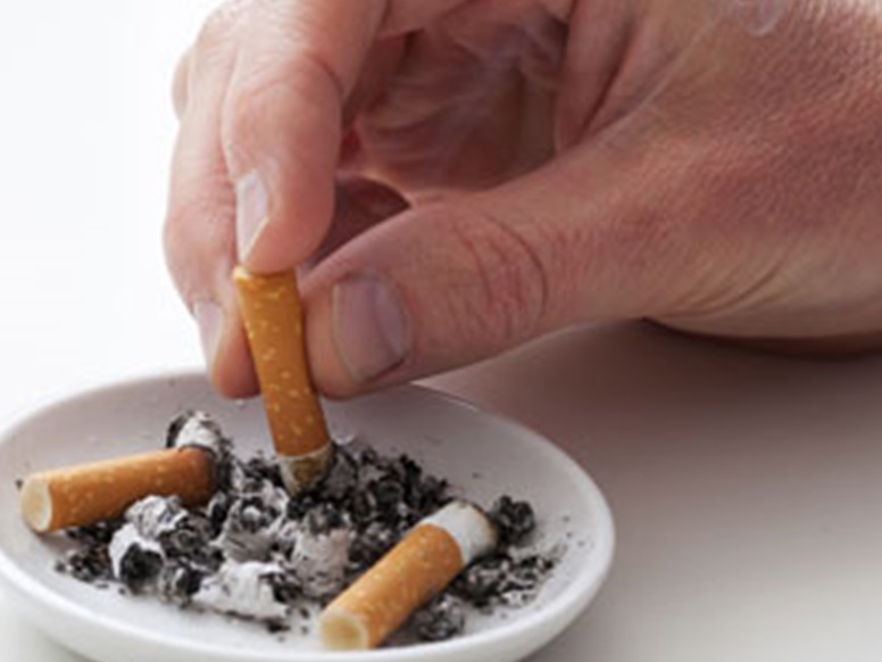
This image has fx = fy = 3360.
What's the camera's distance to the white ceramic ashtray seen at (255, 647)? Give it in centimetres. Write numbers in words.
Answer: forty-six centimetres
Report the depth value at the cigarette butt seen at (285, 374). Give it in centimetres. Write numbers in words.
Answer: forty-nine centimetres
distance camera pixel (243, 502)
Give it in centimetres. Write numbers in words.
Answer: forty-nine centimetres
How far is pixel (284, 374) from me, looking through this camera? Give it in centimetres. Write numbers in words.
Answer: forty-nine centimetres
